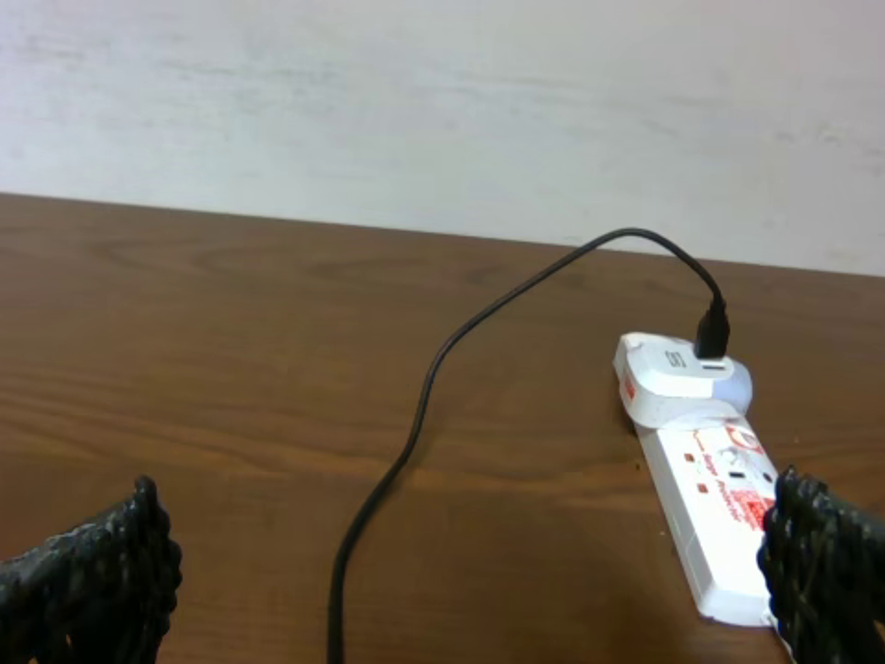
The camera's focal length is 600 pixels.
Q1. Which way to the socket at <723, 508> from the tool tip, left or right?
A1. Right.

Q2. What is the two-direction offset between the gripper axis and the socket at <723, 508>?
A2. Right: 129 millimetres, down: 131 millimetres.

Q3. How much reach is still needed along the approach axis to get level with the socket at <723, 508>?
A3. ~160 millimetres.

